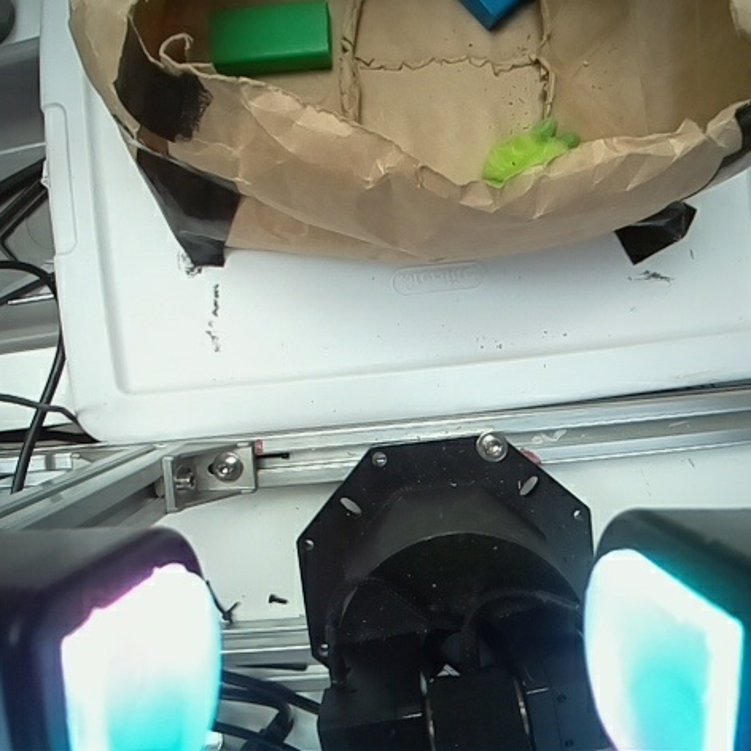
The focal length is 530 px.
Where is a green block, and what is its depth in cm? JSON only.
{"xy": [272, 37], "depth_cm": 24.9}
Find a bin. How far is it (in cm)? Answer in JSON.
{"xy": [427, 194], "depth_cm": 14.6}
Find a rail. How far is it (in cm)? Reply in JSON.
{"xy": [538, 431], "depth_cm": 27.6}
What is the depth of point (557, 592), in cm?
19.8
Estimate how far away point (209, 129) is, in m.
0.159
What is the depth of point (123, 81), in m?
0.154
